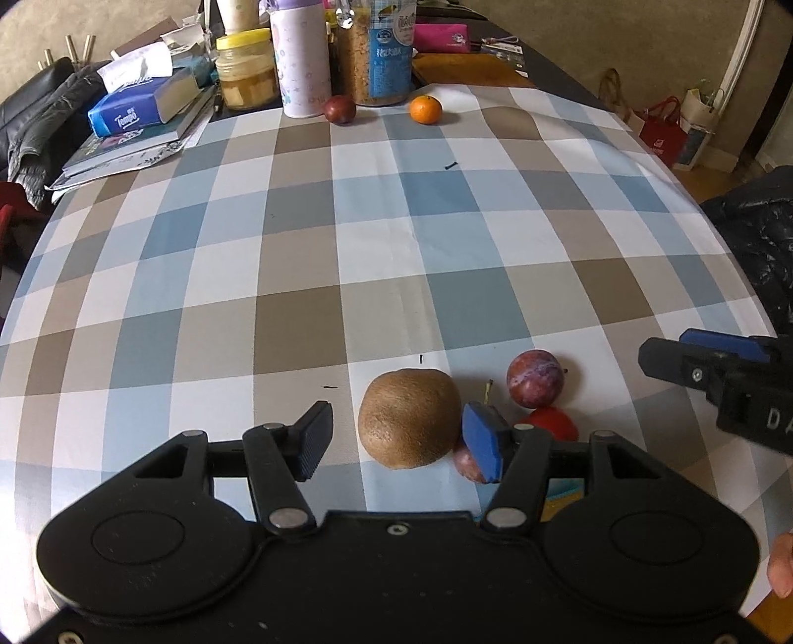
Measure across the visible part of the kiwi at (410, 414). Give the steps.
Real span ~ 5.2 cm
Edge pixels: (410, 368), (410, 468)
Span in the image = 468 - 368 = 100 px
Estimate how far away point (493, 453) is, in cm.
10.1
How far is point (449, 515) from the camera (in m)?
0.062
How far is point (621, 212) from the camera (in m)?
0.333
